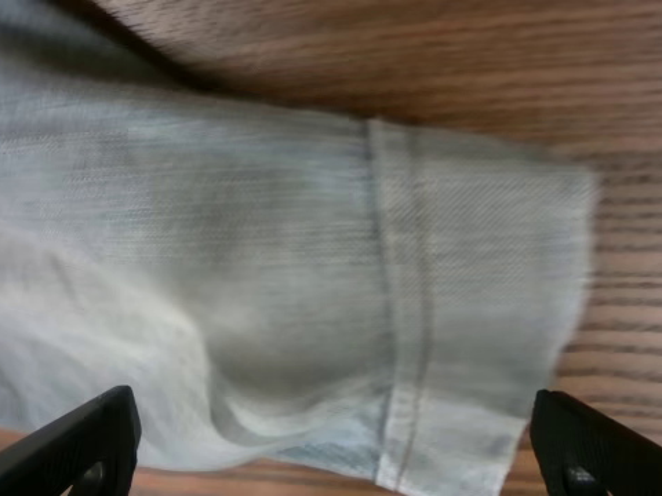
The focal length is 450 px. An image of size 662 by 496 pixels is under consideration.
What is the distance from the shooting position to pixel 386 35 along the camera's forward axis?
0.11 m

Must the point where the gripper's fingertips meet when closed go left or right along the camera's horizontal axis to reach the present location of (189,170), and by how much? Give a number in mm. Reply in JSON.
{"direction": "left", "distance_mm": 43}

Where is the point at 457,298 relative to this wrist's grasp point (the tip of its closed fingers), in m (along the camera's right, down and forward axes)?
(0.034, -0.020, 0.033)

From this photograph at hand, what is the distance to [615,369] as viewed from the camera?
13.0cm

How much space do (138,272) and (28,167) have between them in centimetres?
4.6

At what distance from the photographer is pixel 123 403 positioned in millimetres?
89

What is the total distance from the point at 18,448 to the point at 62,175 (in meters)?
0.10

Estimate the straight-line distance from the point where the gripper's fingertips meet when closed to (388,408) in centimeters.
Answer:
5.9

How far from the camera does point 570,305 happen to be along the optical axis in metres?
0.12

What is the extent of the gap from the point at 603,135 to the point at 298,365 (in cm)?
11.1

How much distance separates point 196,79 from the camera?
4.91 inches

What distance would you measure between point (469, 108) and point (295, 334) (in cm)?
8.5

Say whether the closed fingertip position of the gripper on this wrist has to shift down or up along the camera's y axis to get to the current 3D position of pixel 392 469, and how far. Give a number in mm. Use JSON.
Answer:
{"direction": "down", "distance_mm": 45}

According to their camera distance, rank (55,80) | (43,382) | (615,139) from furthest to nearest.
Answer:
(43,382)
(55,80)
(615,139)

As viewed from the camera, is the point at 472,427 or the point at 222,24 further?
the point at 472,427

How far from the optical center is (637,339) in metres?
0.12

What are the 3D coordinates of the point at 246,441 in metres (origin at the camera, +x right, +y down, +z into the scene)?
(-0.031, 0.072, 0.168)

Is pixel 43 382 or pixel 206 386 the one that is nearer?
pixel 206 386

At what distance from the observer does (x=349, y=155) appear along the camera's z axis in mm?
120

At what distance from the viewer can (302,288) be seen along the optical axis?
0.449 ft

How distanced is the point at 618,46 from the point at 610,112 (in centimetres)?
1.5

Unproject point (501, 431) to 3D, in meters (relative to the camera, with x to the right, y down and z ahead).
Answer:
(0.056, 0.061, 0.145)

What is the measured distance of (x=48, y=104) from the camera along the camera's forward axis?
0.13m

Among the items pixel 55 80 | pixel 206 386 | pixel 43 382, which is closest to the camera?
pixel 55 80

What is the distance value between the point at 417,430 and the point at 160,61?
0.457 feet

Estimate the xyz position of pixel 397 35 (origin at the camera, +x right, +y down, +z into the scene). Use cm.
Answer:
(1.7, -5.2, 10.9)

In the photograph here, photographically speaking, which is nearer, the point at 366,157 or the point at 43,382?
the point at 366,157
